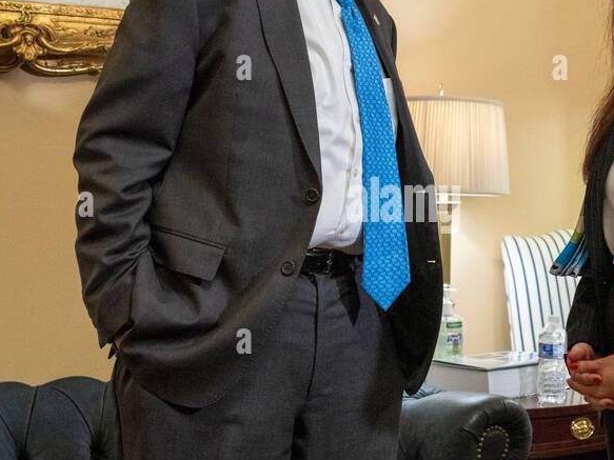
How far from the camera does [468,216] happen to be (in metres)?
3.67

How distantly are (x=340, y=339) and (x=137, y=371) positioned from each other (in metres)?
0.28

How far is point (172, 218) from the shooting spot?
4.56ft

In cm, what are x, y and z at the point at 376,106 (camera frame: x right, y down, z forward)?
(11, -19, 152)

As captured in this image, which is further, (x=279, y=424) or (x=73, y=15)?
(x=73, y=15)

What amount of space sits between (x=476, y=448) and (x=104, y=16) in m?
1.62

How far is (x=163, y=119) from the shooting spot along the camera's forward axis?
1401 mm

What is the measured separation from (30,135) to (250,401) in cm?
170

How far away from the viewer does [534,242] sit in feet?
12.0

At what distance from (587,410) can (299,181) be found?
65.6 inches

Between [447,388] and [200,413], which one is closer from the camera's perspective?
[200,413]

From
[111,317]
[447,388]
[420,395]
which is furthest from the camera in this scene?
[447,388]

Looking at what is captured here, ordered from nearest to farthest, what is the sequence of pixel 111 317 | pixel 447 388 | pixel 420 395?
pixel 111 317 → pixel 420 395 → pixel 447 388

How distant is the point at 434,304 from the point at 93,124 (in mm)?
558

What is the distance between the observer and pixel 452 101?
3.12 m

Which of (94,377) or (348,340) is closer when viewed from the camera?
(348,340)

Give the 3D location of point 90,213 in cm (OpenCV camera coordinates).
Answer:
(-29, -2, 138)

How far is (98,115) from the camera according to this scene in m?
1.39

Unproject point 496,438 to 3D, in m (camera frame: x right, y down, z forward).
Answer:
(0.43, 0.47, 2.18)

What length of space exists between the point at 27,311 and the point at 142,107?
157 centimetres

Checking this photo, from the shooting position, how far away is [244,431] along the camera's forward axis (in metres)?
1.34

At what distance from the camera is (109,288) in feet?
4.42

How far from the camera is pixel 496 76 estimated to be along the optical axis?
148 inches
